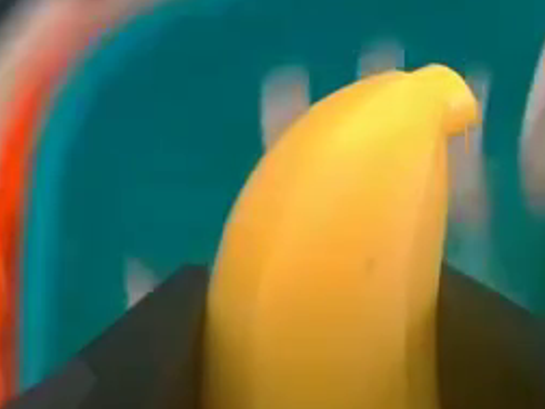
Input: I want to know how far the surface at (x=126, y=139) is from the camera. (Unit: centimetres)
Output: 16.9 centimetres.
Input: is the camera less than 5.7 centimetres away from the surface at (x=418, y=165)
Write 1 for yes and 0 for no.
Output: 0
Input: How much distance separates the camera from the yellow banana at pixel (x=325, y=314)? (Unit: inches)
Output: 3.5 inches.
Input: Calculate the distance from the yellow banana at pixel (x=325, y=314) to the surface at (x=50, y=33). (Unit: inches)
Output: 8.4 inches.
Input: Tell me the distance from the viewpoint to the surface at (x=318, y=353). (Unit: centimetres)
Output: 8.7 centimetres.
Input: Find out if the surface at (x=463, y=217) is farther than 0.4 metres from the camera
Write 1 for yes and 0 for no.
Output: 0
